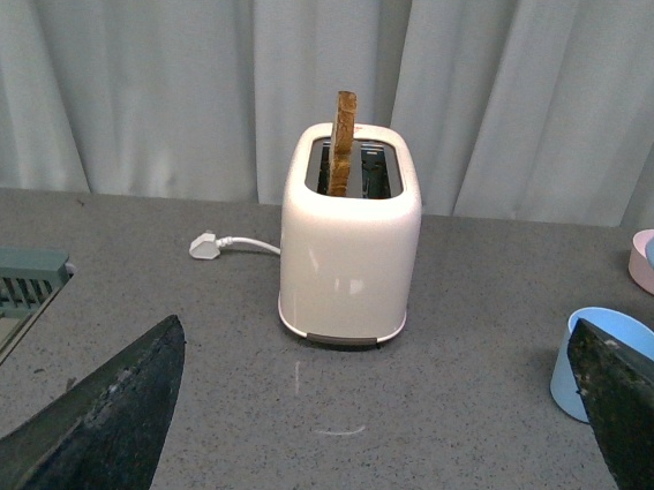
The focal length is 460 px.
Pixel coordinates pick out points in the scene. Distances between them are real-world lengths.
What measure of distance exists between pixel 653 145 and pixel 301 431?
63.4cm

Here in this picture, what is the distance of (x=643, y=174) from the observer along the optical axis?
2.226ft

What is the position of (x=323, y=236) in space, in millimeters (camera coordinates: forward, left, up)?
(395, 3, 7)

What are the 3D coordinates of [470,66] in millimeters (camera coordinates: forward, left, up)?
(603, -188, 235)

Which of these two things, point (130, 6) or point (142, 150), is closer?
point (130, 6)

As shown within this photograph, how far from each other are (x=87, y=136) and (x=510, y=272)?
2.108 feet

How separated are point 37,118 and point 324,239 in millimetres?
525

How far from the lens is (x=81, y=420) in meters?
0.067

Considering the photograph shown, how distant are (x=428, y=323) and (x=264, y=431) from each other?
21.9cm

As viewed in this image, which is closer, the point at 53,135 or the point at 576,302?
the point at 576,302

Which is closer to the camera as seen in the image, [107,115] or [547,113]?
[547,113]

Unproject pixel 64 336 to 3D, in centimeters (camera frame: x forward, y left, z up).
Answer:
(47.2, 27.1, -9.4)

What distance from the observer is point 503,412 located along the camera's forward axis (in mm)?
416

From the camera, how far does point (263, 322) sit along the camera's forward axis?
0.500m

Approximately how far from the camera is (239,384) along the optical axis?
0.429 m

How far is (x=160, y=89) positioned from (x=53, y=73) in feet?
0.472

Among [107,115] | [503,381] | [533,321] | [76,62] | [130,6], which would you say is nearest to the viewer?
[503,381]

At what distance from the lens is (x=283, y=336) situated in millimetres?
483

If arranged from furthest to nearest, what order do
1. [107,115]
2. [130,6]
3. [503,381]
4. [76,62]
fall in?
1. [107,115]
2. [76,62]
3. [130,6]
4. [503,381]

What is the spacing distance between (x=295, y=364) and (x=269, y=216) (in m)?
0.295

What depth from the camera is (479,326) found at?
511mm

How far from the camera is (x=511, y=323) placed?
518 millimetres

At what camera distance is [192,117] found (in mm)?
660
